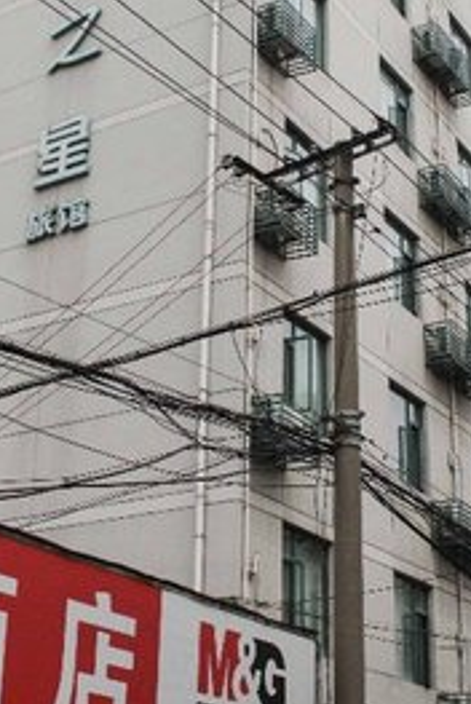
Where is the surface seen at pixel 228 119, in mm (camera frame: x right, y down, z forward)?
(-106, -3727, 21078)

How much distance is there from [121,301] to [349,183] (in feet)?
30.4

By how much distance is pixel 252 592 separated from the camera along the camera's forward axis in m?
18.5

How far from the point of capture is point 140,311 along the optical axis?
68.6ft

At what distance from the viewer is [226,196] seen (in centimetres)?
2060

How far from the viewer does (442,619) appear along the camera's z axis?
24.0 m

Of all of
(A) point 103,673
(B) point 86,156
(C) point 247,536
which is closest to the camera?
(A) point 103,673

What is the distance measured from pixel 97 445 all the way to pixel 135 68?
6614 mm

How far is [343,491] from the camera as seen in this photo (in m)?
11.1

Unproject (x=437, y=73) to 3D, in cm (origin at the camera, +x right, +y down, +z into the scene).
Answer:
(430, -592, 2792)

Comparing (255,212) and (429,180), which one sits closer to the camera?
(255,212)

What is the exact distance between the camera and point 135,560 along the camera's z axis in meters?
19.5

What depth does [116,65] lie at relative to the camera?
2281cm

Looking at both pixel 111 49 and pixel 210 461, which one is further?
pixel 111 49

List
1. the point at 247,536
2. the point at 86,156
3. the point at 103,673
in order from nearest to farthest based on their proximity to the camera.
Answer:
the point at 103,673 < the point at 247,536 < the point at 86,156

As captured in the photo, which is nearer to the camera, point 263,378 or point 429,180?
point 263,378

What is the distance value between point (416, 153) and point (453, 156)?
221 cm

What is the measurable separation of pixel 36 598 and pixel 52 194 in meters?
14.2

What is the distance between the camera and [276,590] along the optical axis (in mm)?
19250

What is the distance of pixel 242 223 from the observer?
20.4 m

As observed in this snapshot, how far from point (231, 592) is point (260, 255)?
17.4ft

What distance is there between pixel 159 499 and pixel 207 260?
3.69m

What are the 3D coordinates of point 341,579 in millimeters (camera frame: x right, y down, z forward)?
(857, 1835, 10837)
